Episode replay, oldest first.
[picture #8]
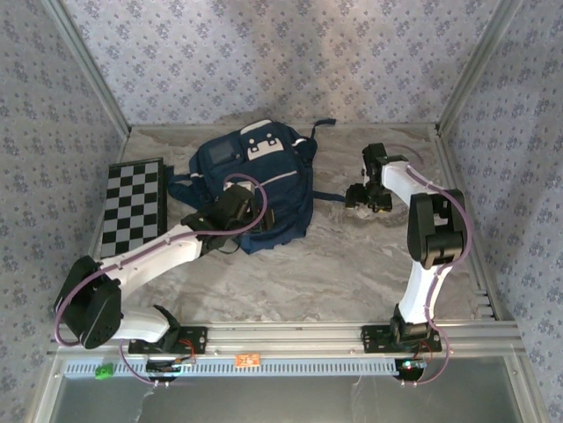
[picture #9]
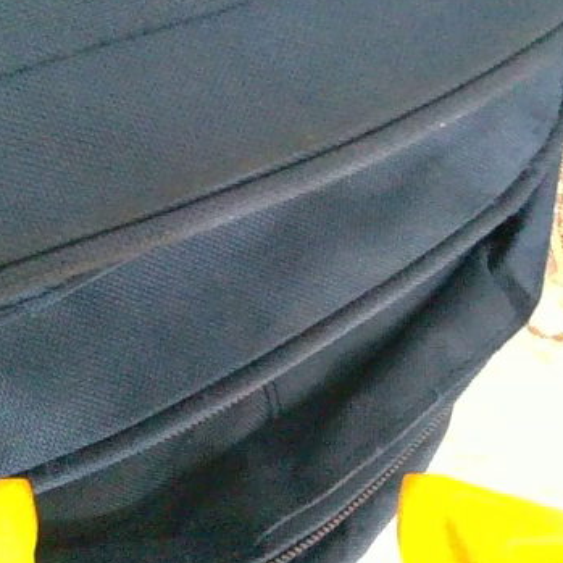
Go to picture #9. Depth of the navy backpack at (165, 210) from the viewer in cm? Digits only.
10.6
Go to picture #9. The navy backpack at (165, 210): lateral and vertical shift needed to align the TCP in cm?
left 0.7, then up 3.5
